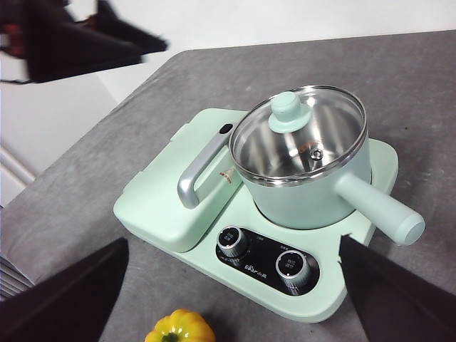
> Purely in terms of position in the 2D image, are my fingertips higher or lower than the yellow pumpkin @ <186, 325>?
higher
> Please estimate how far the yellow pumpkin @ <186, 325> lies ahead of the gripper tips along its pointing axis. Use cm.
16.4 centimetres
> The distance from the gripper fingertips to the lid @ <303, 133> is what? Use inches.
10.5 inches
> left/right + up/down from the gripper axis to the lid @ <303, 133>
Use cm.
right 7.9 centimetres; down 2.2 centimetres
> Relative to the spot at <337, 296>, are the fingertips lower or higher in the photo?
higher
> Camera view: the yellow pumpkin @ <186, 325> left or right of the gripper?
left
